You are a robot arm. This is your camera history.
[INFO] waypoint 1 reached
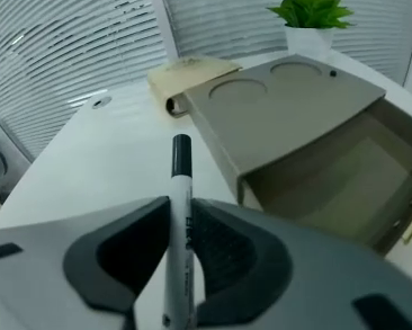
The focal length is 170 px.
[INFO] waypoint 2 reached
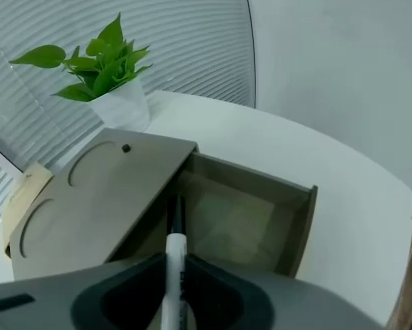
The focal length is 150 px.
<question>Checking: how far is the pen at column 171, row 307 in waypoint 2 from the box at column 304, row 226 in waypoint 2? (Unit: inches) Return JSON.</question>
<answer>{"answer_in": 4.2}</answer>
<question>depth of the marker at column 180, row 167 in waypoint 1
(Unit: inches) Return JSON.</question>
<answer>{"answer_in": 5.0}</answer>
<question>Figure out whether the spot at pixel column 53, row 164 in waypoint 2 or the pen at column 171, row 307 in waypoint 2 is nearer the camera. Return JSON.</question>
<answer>{"answer": "pen at column 171, row 307 in waypoint 2"}</answer>
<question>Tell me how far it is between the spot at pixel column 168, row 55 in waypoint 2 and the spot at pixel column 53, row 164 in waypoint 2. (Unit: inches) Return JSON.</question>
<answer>{"answer_in": 19.3}</answer>
